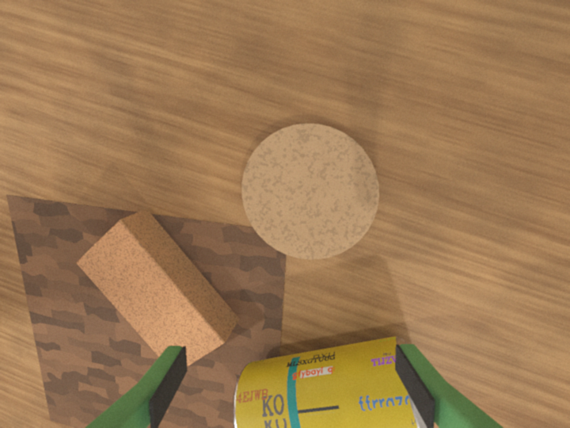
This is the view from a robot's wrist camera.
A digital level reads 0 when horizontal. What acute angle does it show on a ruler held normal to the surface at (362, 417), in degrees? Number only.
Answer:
64
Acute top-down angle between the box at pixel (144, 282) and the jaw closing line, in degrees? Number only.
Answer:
51
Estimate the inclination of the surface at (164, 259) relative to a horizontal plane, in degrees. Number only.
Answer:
90
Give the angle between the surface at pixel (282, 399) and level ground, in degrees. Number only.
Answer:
50
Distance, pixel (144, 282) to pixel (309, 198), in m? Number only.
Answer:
0.134
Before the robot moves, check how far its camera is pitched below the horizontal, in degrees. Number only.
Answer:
70
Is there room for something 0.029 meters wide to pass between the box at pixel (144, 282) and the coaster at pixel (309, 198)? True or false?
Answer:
true
